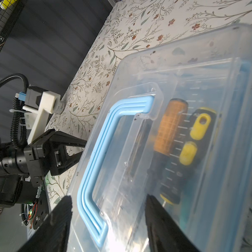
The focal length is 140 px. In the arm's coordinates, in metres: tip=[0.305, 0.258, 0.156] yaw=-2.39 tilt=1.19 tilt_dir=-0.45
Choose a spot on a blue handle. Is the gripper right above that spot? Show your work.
Blue handle: pixel (133, 103)
Going straight down, the gripper lands at: (181, 211)
Offset right in the image ≈ 0.012 m, after correcting for the viewing angle (in raw pixels, the point is left of the landing spot)
Offset up in the image ≈ 0.092 m
Image right, in the arm's axes = (cos(yaw), sin(yaw)) = (cos(-2.39), sin(-2.39)) = (-0.731, -0.683)
Image up, in the arm's axes = (-sin(yaw), cos(yaw)) = (0.683, -0.731)
Move = offset right × image right + offset up × image up = 0.012 × (-0.731, -0.683) + 0.092 × (0.683, -0.731) = (0.054, -0.075) m
Target = tip + move = (0.305, 0.258) + (0.054, -0.075) = (0.359, 0.183) m
Length of the move = √(0.054² + (-0.075)²) = 0.092 m
Lined up (within 0.02 m)? 0.092 ≥ 0.02, so no
